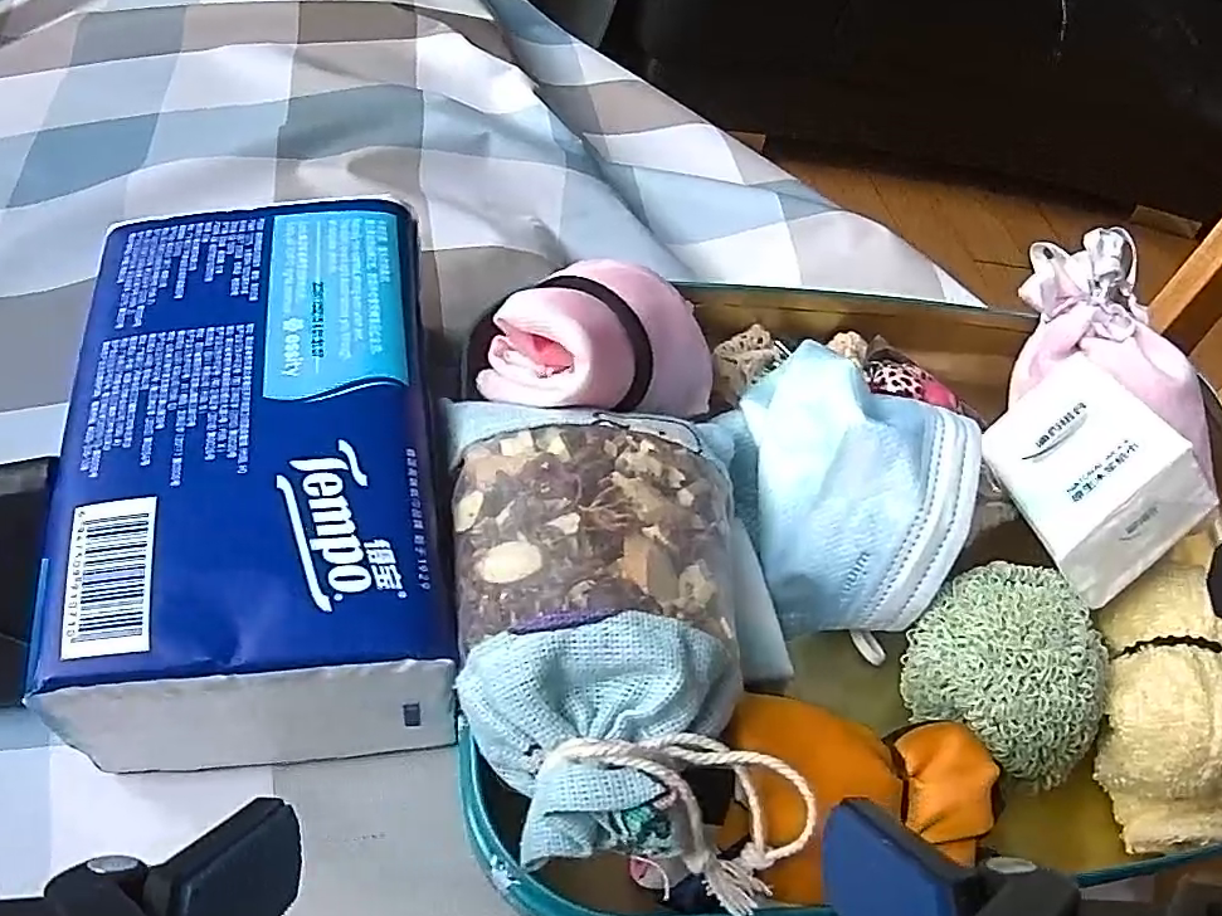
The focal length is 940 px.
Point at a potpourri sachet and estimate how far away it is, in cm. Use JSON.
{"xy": [595, 580], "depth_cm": 20.0}
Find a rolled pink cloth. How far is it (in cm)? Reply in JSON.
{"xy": [595, 340], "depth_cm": 23.1}
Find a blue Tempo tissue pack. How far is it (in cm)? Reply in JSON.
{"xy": [256, 477], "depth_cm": 20.8}
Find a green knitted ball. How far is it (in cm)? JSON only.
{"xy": [998, 668], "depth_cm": 22.6}
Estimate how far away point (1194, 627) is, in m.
0.239
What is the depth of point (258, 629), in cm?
19.0
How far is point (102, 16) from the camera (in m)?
0.408
